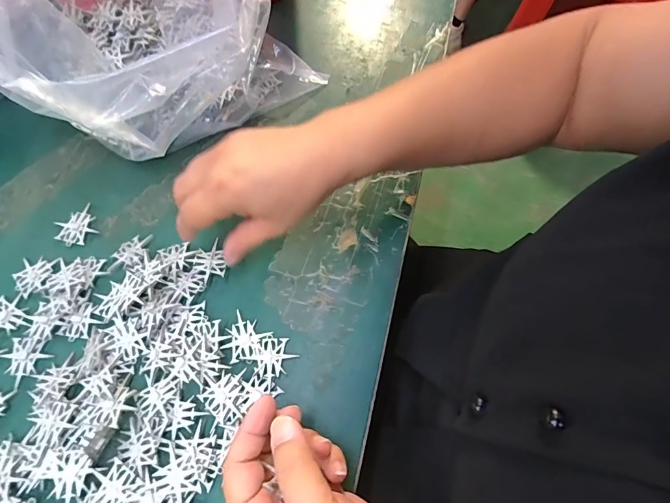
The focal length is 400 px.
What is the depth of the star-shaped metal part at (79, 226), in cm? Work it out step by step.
Endpoints: (56, 240), (95, 218)
True size ≈ 3.9 cm
Size in pixels = sqrt((95 - 56)^2 + (240 - 218)^2) = 45 px
Distance = focal length * true size / size in pixels = 400 * 3.9 / 45 = 34.7 cm
